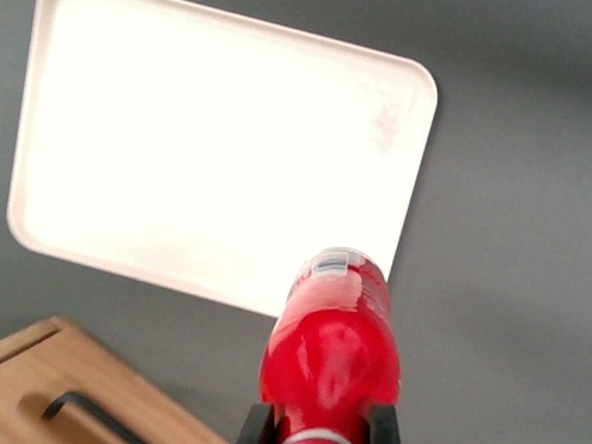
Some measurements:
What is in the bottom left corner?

A wooden drawer with a dark handle

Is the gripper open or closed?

Closed around an object

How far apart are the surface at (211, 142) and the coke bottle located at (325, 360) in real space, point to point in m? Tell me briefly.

Around 0.398 m, point to point.

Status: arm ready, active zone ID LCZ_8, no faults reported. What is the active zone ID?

LCZ_8

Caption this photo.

A gripper holds a red bottle above a grey surface with a white tray and a wooden drawer nearby.

